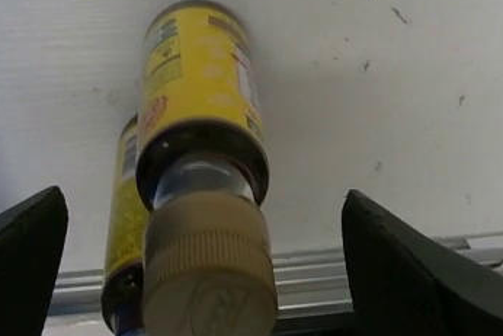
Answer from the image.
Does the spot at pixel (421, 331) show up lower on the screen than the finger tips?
yes
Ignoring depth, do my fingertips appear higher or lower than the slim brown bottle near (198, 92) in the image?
lower
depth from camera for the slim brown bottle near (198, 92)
~6.4 inches
